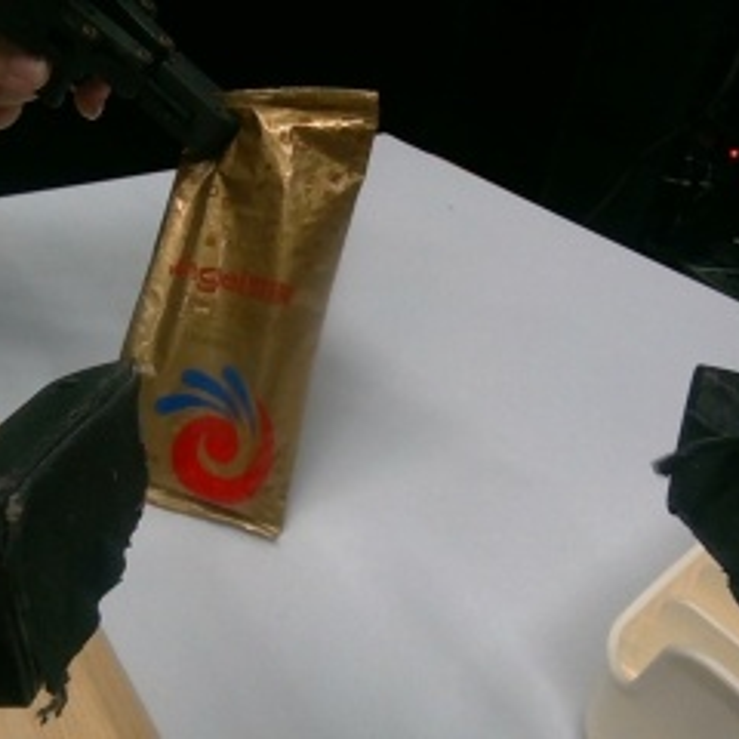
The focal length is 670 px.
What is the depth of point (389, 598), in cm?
27.6
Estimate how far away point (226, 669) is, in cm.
24.6
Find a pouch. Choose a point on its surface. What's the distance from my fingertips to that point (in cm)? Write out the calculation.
Where the fingertips would meet: pixel (393, 408), depth ~ 11.2 cm
Pouch: pixel (241, 315), depth ~ 29.1 cm
Forward = object depth - fingertip depth = 29.1 - 11.2 = 17.9 cm
Right of the fingertips ~ -5.2 cm
Down from the fingertips ~ -3.0 cm
Straight-line distance = sqrt(forward**2 + right**2 + down**2) = sqrt(17.9**2 + (-5.2)**2 + (-3.0)**2) = 18.9 cm
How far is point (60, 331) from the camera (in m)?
0.404
